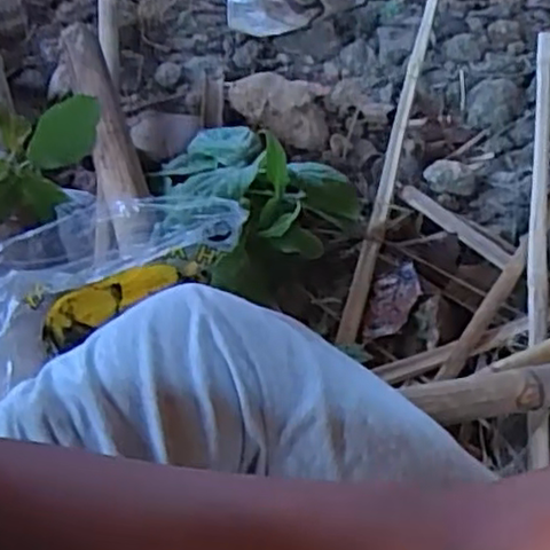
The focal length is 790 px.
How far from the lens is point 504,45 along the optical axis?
1.350 metres

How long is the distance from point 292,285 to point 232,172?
0.565 ft

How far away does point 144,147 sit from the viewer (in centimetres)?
119.6

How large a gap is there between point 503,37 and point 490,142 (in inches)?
10.84

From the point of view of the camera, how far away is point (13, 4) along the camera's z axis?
143.0cm

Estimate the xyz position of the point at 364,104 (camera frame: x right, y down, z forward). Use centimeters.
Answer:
(14.5, -27.3, 126.6)

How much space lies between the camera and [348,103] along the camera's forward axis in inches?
49.96

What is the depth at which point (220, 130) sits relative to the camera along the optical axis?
1.067 metres

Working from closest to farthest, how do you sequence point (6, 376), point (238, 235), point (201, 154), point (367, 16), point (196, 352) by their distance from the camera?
point (196, 352) < point (6, 376) < point (238, 235) < point (201, 154) < point (367, 16)

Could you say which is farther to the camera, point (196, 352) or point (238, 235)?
point (238, 235)

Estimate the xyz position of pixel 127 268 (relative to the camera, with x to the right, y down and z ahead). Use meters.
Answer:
(-0.146, -0.006, 0.788)

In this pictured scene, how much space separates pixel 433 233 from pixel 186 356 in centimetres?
53.5

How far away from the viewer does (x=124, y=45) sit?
139.9 cm

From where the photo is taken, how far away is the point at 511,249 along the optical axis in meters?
1.001

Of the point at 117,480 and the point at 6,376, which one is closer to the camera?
the point at 117,480

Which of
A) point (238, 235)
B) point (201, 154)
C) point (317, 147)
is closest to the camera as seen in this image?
point (238, 235)

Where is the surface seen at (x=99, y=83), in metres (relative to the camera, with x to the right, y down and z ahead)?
(-0.225, -0.245, 1.024)

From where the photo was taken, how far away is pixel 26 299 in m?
0.733

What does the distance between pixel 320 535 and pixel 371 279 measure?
706 mm

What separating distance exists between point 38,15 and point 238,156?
2.412ft

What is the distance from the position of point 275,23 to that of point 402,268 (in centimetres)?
63.3

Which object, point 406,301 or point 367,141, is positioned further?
point 367,141

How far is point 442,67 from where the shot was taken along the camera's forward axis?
1310mm
